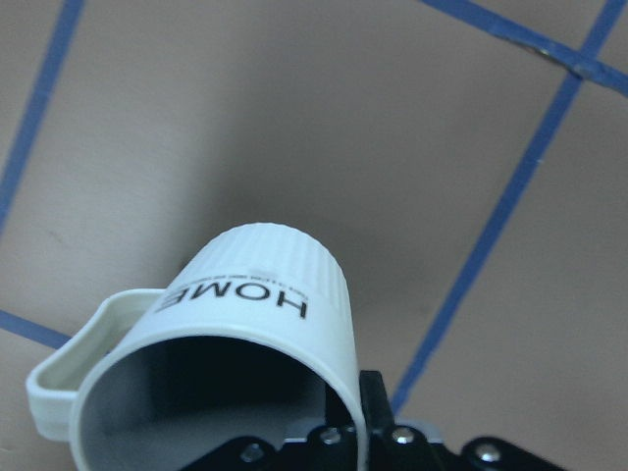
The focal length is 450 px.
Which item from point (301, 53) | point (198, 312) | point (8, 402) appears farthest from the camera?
point (8, 402)

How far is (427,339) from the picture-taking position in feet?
0.820

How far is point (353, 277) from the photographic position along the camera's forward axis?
0.797 ft

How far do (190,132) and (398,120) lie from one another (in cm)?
10.5

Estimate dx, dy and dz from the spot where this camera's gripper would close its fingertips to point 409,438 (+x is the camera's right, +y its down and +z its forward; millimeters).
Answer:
(11, -8, -48)

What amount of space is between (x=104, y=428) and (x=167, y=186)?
128 millimetres

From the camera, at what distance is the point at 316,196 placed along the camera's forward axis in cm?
23.5

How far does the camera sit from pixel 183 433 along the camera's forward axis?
0.539 ft

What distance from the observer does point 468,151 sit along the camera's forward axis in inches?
9.18

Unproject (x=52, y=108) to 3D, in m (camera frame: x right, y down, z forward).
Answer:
(-0.132, -0.063, 0.224)

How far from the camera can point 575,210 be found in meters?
0.240

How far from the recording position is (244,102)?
0.226 meters

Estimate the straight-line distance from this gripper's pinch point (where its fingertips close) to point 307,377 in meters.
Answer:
0.051

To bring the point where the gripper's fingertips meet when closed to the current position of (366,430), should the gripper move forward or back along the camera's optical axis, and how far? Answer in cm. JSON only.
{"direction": "back", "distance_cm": 3.8}

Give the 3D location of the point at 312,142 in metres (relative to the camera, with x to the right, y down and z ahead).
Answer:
(-0.003, -0.047, 0.230)

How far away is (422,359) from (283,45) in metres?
0.181

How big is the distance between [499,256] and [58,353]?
0.210 meters

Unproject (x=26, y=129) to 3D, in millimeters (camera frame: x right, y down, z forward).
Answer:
(-145, -53, 225)

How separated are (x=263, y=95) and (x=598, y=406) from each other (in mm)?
255

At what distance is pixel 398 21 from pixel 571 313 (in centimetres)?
18.1

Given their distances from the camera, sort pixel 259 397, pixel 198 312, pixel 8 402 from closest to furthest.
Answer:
pixel 198 312, pixel 259 397, pixel 8 402

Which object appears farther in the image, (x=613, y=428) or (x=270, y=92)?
(x=613, y=428)

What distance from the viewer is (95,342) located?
7.12 inches

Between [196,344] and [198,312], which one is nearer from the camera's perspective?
[198,312]

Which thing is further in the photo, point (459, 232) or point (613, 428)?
point (613, 428)

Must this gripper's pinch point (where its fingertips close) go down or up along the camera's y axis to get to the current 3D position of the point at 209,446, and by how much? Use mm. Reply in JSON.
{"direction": "down", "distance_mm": 19}

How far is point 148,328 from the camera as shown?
0.393 ft
